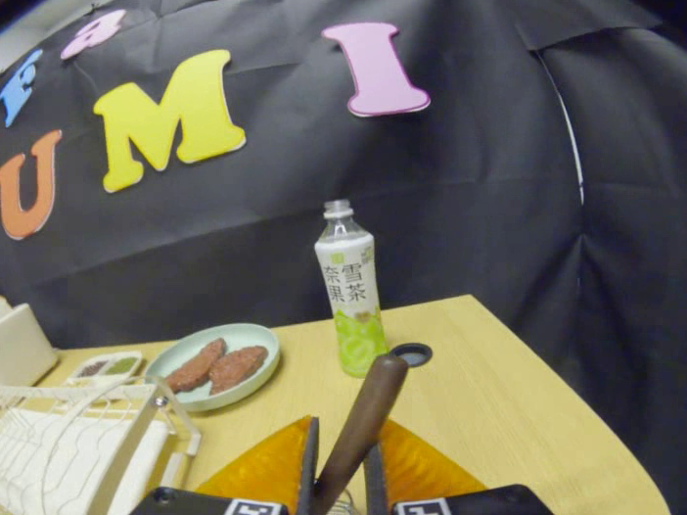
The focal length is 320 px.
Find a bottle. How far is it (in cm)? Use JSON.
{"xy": [344, 245], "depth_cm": 29.0}
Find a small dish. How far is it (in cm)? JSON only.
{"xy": [240, 333], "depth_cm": 49.4}
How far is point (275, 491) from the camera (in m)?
0.081
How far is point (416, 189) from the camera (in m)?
0.550
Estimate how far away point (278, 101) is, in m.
0.479
